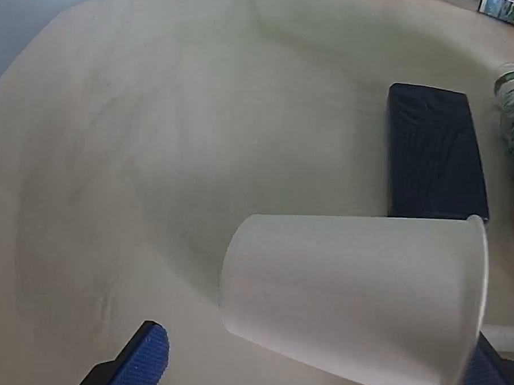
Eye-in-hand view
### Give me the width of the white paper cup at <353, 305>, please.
approximately 5.7cm

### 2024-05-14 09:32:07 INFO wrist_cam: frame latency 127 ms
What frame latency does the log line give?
127 ms

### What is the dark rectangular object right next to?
the white cup

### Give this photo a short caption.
Robot gripper view of a tabletop

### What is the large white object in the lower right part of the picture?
a cup lying on its side

